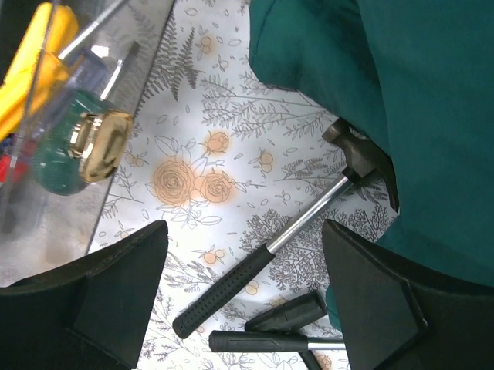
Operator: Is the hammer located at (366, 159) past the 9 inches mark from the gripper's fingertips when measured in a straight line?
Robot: No.
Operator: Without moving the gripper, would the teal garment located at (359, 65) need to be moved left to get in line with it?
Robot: Yes.
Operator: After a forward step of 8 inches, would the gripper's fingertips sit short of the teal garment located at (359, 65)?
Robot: No.
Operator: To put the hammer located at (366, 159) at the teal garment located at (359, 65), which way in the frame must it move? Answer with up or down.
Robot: Up.
